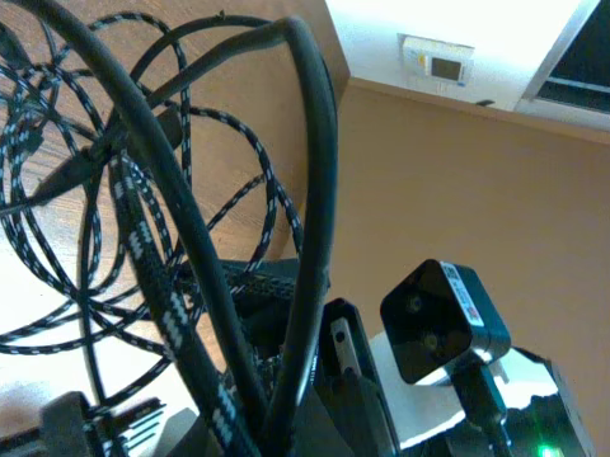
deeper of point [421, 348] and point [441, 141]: point [441, 141]
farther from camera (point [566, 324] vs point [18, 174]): point [566, 324]
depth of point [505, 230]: 91 centimetres
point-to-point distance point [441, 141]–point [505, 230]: 24 centimetres
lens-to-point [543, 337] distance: 86 centimetres
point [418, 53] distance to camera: 79 centimetres
